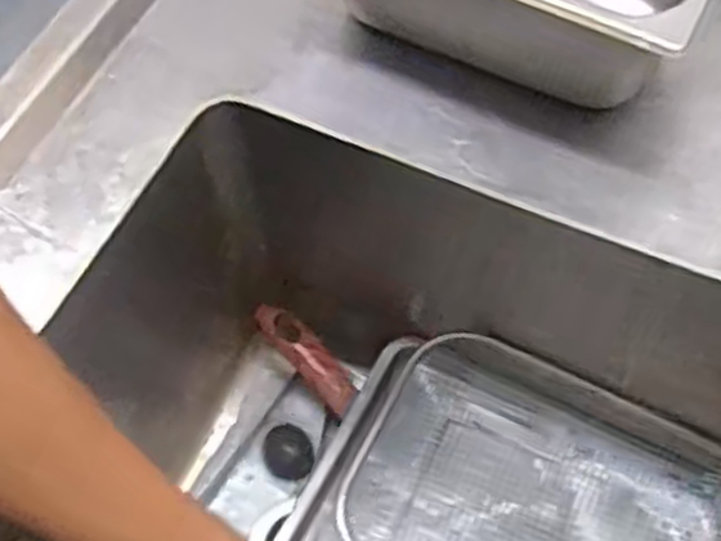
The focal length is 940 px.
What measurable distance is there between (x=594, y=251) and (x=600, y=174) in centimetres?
5.3

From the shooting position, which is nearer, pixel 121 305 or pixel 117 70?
pixel 117 70

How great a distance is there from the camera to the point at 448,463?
74.5 cm

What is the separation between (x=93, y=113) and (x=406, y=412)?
0.329 m

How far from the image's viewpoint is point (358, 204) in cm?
67.2

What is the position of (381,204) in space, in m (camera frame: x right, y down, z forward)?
(0.015, -0.045, 0.659)

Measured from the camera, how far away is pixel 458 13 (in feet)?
2.142

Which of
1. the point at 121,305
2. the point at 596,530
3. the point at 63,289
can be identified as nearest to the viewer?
the point at 63,289

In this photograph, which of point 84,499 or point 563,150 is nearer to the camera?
point 84,499

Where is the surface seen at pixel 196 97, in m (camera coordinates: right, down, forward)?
(-0.109, -0.115, 0.648)

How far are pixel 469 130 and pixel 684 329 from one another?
0.630ft

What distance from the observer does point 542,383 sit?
2.457ft

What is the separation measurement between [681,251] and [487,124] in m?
0.152

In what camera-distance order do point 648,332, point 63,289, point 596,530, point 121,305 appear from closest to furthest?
point 63,289 → point 648,332 → point 596,530 → point 121,305

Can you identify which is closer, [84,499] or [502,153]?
[84,499]

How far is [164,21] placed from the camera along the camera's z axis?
2.242ft

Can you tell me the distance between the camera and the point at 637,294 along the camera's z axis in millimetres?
600

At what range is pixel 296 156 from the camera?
65.7cm

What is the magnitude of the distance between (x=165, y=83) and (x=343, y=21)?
0.129m

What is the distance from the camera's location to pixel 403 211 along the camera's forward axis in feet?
2.148

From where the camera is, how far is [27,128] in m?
0.901

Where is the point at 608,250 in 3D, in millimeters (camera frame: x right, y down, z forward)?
(153, -12, 577)

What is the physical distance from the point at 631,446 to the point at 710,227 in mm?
241
